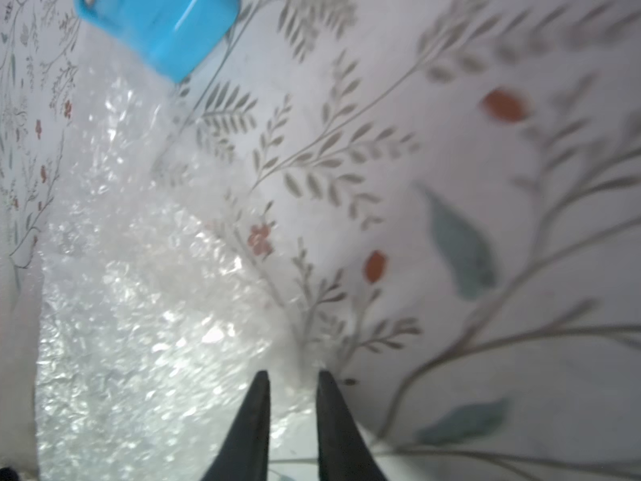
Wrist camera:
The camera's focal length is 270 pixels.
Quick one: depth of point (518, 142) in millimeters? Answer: About 70 mm
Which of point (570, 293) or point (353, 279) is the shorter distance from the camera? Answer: Point (570, 293)
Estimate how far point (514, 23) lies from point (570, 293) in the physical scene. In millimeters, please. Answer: About 61 mm
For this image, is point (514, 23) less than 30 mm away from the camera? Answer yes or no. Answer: No
